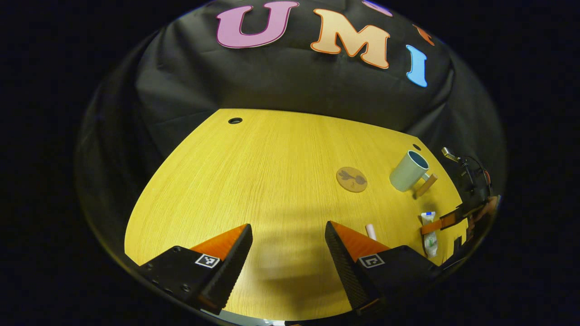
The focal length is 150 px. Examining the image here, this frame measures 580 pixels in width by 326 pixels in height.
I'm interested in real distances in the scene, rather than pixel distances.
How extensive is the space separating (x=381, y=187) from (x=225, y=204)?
396 mm

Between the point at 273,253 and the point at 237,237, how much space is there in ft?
0.486

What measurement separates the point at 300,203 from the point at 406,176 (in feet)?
0.980

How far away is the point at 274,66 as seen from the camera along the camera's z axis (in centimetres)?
42.4

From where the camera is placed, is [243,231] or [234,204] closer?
[243,231]

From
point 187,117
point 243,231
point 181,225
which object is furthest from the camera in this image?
point 187,117

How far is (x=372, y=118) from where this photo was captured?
0.610m

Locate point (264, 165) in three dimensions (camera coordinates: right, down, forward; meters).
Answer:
(-0.064, 0.000, 0.364)

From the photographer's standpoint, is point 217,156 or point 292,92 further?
point 292,92

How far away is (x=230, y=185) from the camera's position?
30.7cm

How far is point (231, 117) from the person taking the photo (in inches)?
21.94

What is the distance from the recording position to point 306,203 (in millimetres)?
296

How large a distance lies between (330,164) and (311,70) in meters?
0.416

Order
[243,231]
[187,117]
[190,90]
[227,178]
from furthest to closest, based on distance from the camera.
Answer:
[187,117] > [190,90] > [227,178] > [243,231]

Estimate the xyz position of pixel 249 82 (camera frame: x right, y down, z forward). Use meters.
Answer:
(-0.164, -0.383, 0.479)

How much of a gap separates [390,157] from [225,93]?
2.421ft

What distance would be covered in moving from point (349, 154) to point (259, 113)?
418 mm

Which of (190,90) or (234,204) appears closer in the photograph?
(234,204)

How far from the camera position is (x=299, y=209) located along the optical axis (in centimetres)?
28.4

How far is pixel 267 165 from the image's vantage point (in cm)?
36.6

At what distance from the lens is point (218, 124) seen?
500mm

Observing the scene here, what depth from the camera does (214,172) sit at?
32.8 cm

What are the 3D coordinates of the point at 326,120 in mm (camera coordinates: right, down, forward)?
(159, -229, 601)
